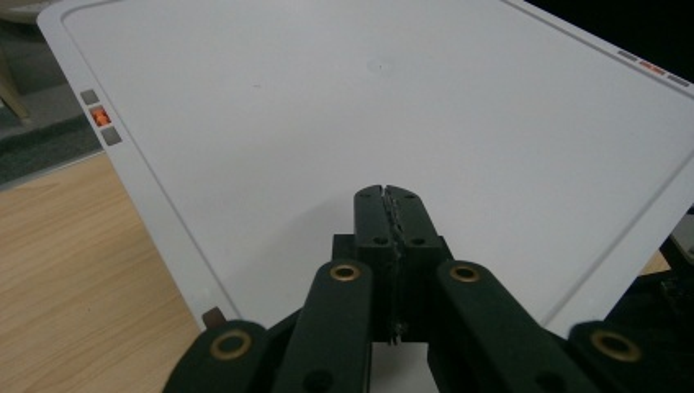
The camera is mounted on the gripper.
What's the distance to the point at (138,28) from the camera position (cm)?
approximately 17.1 cm

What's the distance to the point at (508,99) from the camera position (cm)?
approximately 16.2 cm

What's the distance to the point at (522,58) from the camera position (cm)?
approximately 18.3 cm

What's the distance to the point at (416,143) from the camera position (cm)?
approximately 14.0 cm

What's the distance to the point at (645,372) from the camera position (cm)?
approximately 5.1 cm

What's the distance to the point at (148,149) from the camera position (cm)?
approximately 12.6 cm

